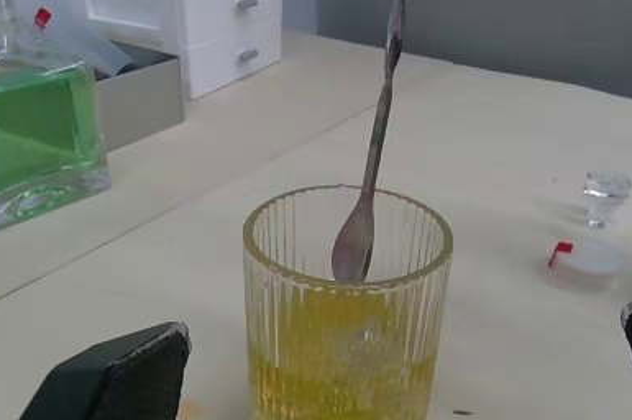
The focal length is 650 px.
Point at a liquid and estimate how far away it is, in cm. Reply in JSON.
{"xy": [342, 399], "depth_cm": 21.4}
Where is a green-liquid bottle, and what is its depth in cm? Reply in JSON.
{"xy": [4, 107], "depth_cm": 36.8}
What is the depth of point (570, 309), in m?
0.345
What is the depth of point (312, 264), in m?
0.239
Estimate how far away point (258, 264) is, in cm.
20.4
